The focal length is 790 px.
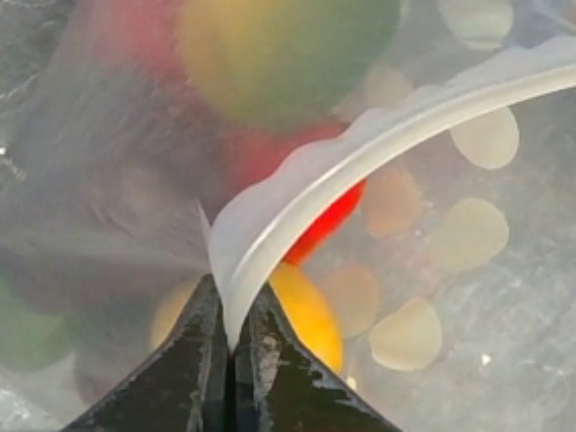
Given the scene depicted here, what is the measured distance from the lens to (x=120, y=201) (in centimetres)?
32.7

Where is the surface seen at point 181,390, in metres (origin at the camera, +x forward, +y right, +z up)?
(0.092, -0.012, -0.020)

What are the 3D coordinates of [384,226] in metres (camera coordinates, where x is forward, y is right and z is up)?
(0.371, 0.044, -0.004)

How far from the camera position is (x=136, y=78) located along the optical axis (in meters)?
0.331

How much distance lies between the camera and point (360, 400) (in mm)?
90

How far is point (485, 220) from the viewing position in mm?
388

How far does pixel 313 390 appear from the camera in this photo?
9.2 cm

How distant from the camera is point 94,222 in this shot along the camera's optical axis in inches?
13.00

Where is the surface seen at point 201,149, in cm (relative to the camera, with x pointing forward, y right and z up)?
(32.0, -3.5, 2.7)

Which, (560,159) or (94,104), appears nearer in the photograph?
(94,104)

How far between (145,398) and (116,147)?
25.4cm

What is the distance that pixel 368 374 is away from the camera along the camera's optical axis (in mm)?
383

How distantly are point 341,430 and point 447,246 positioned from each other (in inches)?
12.34

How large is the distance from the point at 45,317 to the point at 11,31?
129 mm

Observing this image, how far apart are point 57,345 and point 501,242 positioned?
216 mm

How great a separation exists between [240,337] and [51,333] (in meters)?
0.261

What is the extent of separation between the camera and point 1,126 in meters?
0.349

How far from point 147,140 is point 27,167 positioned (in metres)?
0.064

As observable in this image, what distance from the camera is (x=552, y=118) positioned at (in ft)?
1.271
